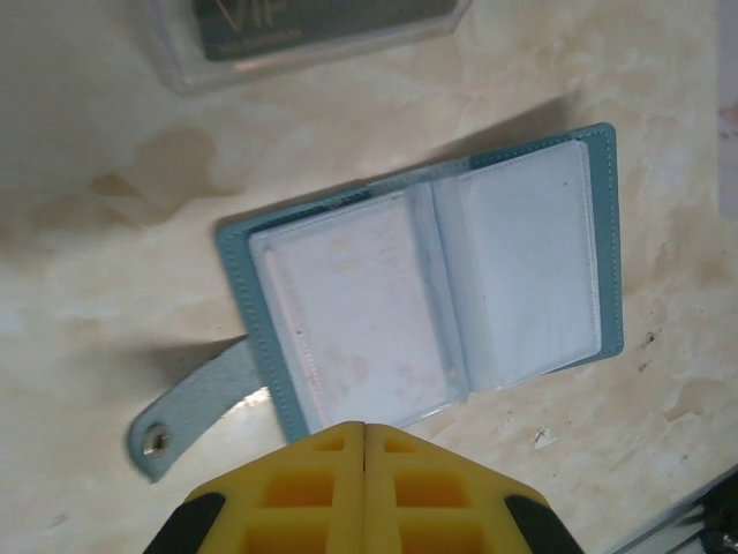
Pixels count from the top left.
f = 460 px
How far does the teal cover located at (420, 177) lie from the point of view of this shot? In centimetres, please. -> Roughly 17.3 centimetres.
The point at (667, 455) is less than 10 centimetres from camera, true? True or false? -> False.
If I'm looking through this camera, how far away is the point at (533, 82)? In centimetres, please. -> Roughly 18.3 centimetres.
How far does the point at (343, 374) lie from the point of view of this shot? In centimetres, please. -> Roughly 17.5 centimetres.
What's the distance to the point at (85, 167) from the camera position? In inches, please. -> Roughly 5.5 inches.
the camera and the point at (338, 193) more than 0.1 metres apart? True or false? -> True.
